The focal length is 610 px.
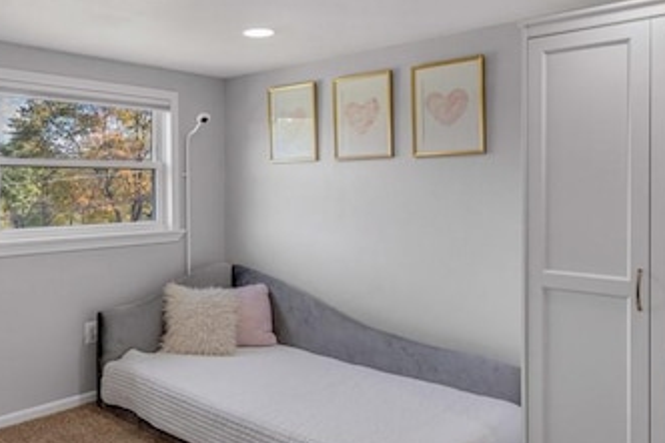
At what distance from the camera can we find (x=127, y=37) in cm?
312

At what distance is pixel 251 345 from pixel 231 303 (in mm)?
298

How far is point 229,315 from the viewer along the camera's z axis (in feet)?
12.5

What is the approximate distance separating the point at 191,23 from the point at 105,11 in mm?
437

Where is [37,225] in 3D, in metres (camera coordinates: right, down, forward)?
(-1.79, 0.03, 3.44)

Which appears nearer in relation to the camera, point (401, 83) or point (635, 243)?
point (635, 243)

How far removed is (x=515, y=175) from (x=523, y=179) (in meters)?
0.68

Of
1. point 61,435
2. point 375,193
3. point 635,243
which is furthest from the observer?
point 375,193

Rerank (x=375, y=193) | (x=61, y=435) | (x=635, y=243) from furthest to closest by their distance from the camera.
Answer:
1. (x=375, y=193)
2. (x=61, y=435)
3. (x=635, y=243)

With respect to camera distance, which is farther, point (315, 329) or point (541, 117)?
point (315, 329)

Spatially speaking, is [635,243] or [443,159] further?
[443,159]

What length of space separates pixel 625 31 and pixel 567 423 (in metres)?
1.47

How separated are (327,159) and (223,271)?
1.10m

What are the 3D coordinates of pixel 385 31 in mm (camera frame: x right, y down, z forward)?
(259, -1005, 3254)

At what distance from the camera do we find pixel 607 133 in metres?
2.42

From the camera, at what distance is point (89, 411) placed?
352cm

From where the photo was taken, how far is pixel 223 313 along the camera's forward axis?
3797 millimetres

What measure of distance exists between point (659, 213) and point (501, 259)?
3.40 ft

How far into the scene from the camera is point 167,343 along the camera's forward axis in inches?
146

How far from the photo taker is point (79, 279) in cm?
357

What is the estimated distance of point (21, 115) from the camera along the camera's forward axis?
10.9 ft

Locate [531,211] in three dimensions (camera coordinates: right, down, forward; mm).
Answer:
(762, -46, 2590)

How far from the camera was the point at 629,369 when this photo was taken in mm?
2427
